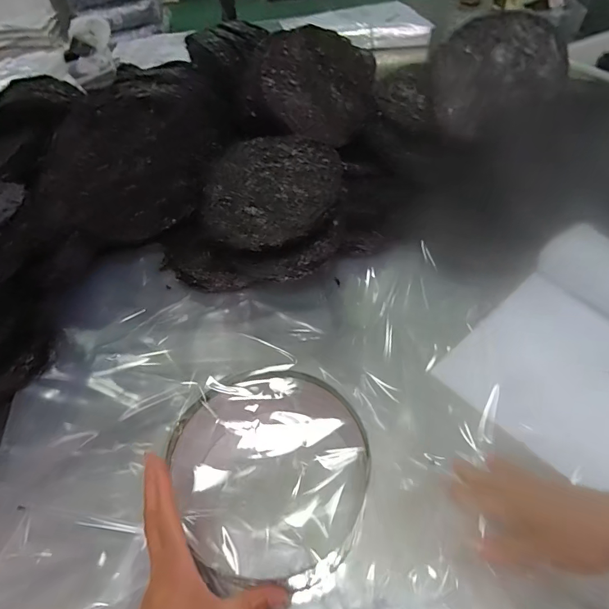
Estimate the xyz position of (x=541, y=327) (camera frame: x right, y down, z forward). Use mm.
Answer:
(317, 31, 542)

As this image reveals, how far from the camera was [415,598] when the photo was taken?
1.273 feet

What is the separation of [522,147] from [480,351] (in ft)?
1.161

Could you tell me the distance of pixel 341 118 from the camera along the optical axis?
2.272 feet

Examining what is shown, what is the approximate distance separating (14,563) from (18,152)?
1.816ft

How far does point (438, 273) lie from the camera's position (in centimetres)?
63.4

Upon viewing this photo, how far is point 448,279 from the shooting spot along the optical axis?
62.4 centimetres

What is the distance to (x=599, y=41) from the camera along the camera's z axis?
3.048 ft

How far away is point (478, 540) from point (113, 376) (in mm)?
475

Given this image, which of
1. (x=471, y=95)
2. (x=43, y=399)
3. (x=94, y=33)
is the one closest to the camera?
(x=43, y=399)

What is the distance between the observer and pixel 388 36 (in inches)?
49.15

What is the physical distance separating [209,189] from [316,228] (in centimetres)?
18.8

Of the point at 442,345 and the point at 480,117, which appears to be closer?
the point at 442,345

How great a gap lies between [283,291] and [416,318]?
200 millimetres

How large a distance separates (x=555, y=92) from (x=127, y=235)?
28.32 inches

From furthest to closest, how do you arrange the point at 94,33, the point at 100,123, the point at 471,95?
1. the point at 94,33
2. the point at 471,95
3. the point at 100,123

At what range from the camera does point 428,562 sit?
0.401 m

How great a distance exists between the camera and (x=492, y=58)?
64.6cm

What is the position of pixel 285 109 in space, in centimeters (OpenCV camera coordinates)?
(-3.2, -31.8, 66.0)

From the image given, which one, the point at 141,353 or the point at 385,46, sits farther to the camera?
the point at 385,46

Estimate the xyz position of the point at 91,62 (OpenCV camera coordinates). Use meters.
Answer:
(-0.581, -0.661, 1.107)

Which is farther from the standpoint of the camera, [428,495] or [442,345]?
[442,345]

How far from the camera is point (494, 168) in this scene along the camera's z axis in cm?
66.0
